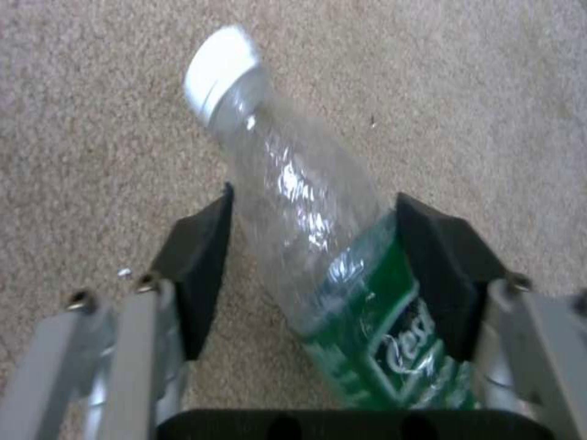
The range from the camera to pixel column 501, row 310 is 77 mm.
Pixel column 458, row 288 lies at roughly 86 mm from the camera.
From the look of it, pixel column 181, row 87 is 144 mm from the camera.
The camera is separated from pixel column 532, row 51 by 267 mm.
